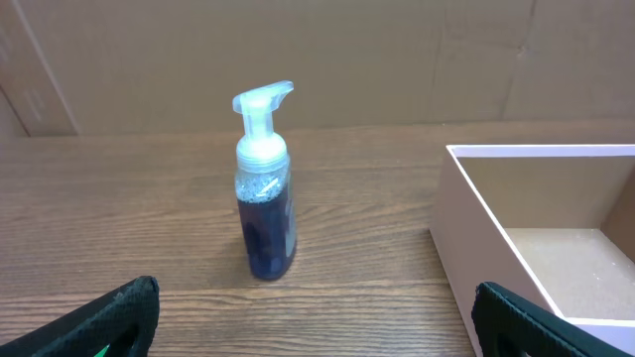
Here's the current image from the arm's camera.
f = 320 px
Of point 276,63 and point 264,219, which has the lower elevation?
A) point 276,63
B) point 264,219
B) point 264,219

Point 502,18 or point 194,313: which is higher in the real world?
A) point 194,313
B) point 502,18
B) point 502,18

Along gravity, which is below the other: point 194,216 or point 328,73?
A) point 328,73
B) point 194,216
B) point 194,216

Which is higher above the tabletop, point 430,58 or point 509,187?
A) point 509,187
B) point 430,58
B) point 430,58

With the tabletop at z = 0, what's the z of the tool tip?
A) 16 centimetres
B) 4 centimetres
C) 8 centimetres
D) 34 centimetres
A) 16 centimetres

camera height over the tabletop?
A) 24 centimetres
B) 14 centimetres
A) 24 centimetres

